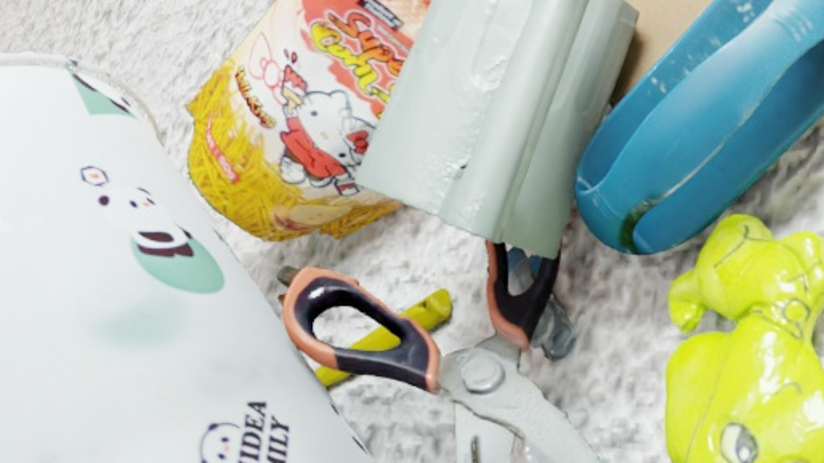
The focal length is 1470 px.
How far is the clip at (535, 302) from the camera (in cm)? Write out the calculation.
Endpoints: (521, 249), (521, 351)
Real span ≈ 4.3 cm
Span in the image = 351 − 249 = 102 px
Distance = focal length × real span ÷ span in the image = 1470 × 4.3 ÷ 102 = 62.0 cm
